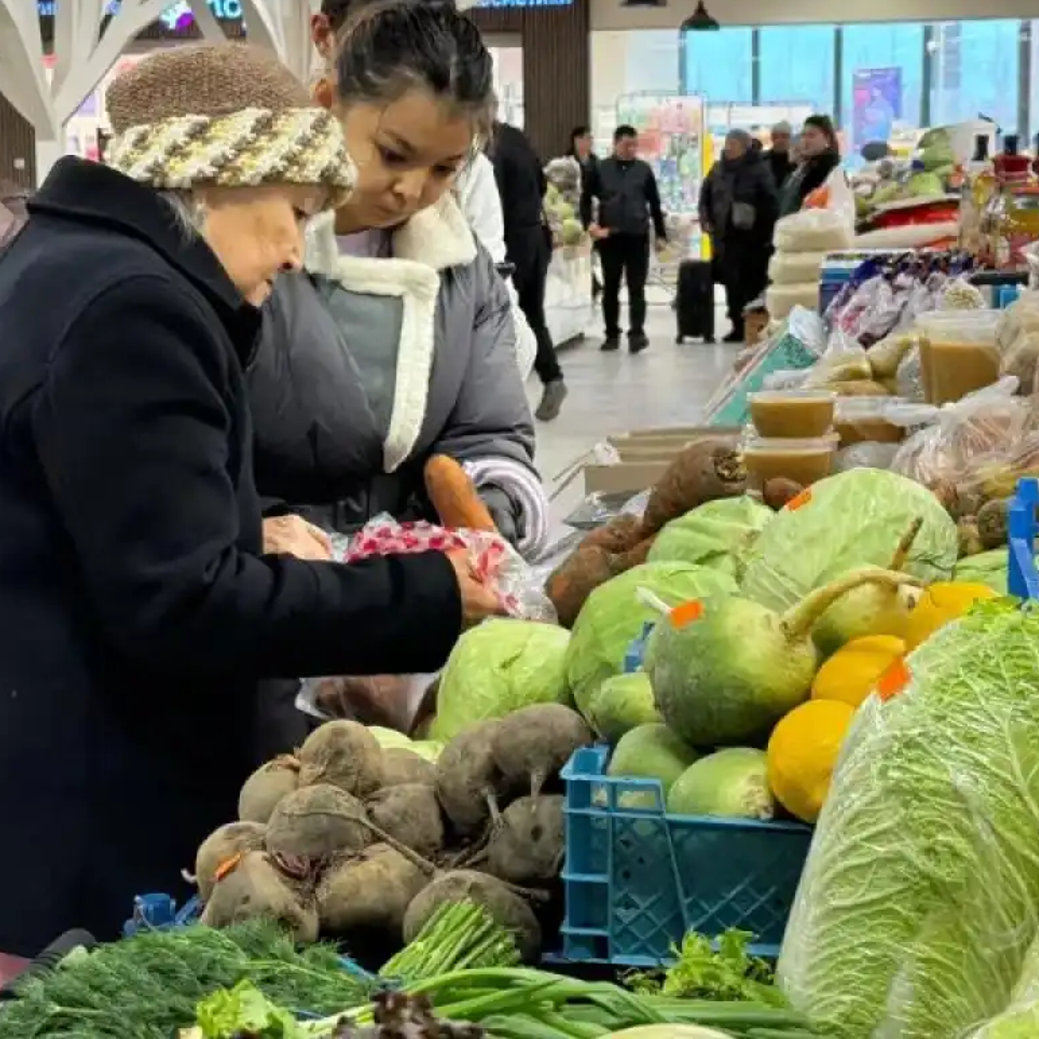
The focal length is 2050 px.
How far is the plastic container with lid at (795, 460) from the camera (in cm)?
337.1
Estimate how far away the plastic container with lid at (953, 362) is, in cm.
432.8
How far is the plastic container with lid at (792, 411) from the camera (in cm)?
371.1
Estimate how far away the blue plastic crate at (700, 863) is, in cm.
167.6
